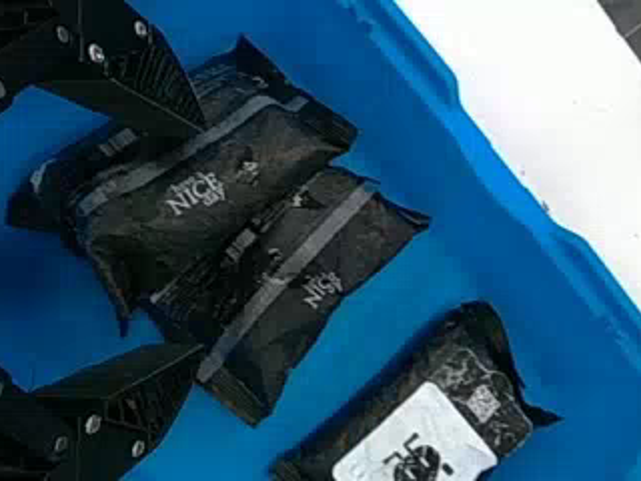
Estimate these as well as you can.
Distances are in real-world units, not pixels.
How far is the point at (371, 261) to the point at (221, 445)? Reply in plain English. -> The 3D distance between the point at (371, 261) and the point at (221, 445) comes to 117 mm.
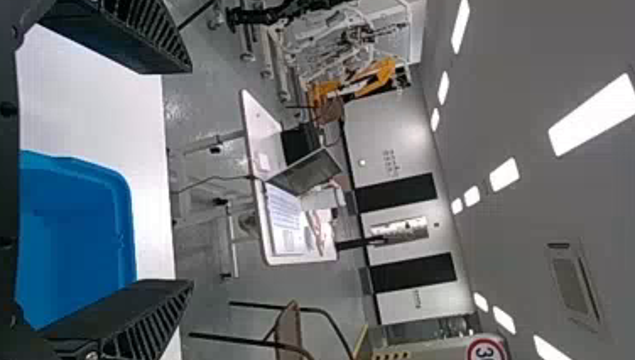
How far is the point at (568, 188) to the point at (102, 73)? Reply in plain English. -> The 3D distance between the point at (568, 188) and the point at (102, 73) comes to 3952 mm.
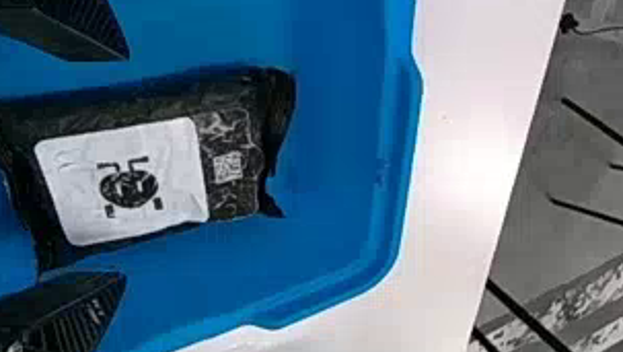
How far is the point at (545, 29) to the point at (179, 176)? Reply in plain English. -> The 3D distance between the point at (545, 29) and the point at (179, 176) comes to 277 mm.
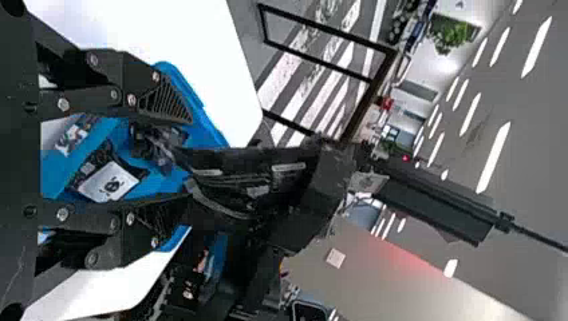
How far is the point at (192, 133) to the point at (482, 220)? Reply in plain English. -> The 3D distance between the point at (192, 133) and the point at (482, 220) comes to 1819 mm.
